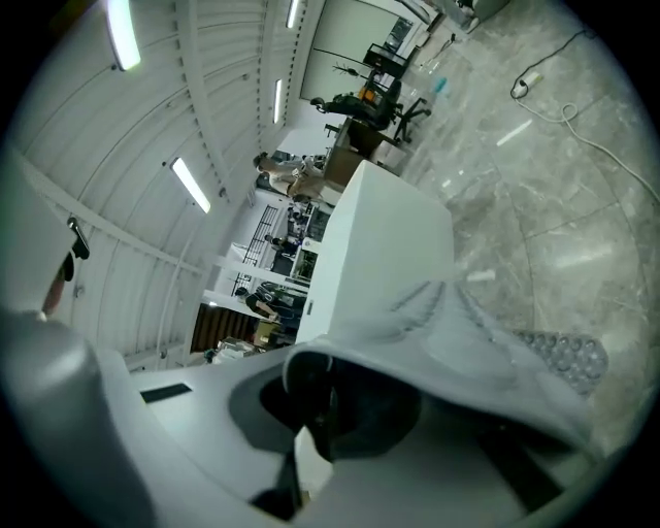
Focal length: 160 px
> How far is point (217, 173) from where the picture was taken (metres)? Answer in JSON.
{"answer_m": 2.454}
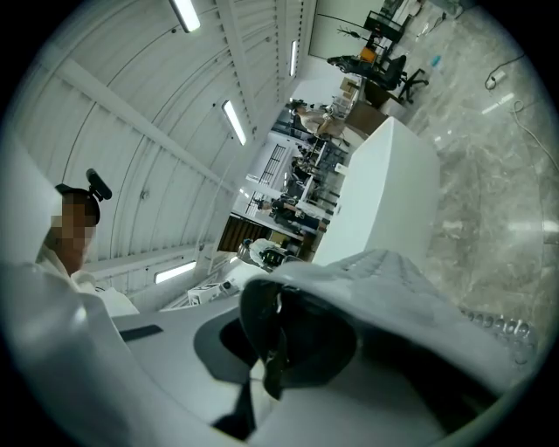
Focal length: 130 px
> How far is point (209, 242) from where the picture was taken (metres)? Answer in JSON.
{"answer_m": 3.568}
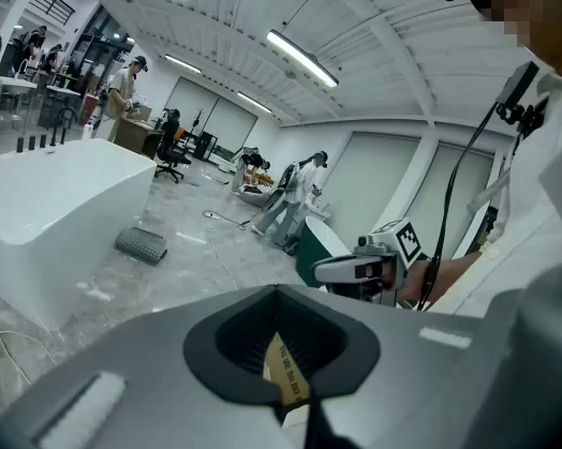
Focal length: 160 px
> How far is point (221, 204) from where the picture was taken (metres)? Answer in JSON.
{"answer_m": 2.877}
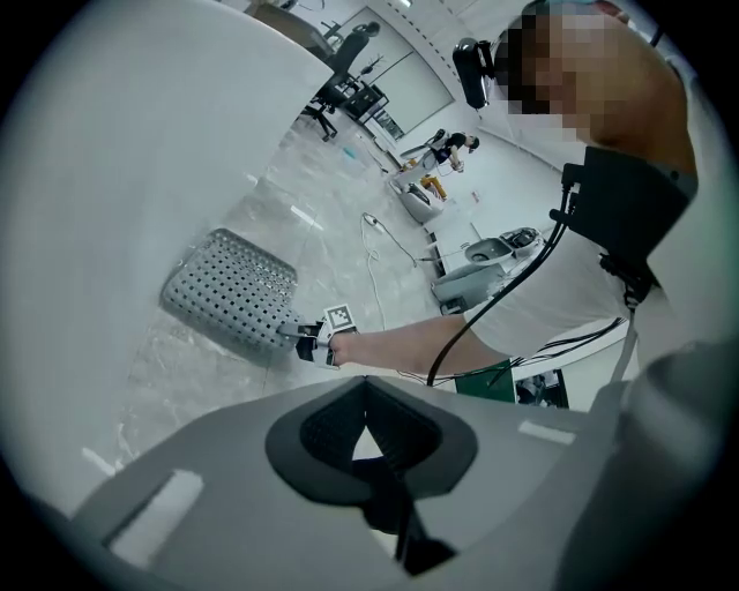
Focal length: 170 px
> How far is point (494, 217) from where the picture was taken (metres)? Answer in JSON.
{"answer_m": 2.346}
